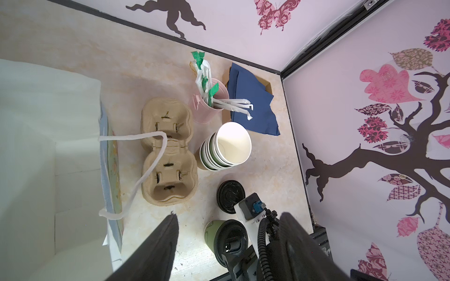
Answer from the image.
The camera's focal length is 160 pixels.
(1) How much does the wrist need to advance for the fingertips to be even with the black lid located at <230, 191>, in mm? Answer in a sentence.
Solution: For the fingertips to be even with the black lid located at <230, 191>, the arm must advance 309 mm.
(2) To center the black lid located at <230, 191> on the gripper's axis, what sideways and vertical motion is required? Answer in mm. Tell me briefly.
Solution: Go 13 mm to the right and 289 mm down.
